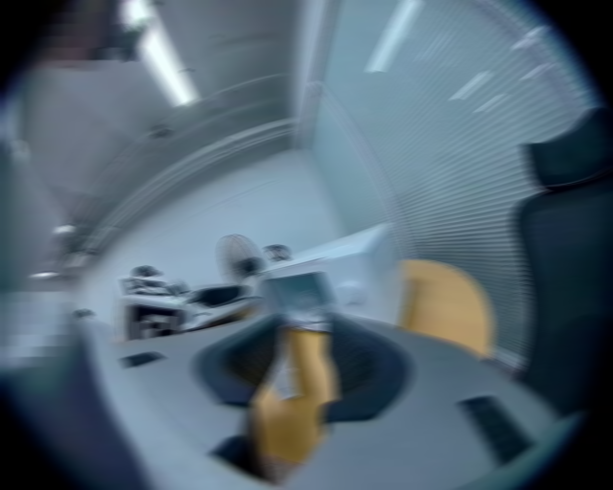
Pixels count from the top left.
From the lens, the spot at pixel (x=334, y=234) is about 6.6ft away.
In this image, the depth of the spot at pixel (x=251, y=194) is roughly 6.7ft.
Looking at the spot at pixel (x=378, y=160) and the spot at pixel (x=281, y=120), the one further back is the spot at pixel (x=281, y=120).
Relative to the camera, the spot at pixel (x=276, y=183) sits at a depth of 6.8ft.
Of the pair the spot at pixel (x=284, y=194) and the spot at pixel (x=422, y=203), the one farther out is the spot at pixel (x=284, y=194).
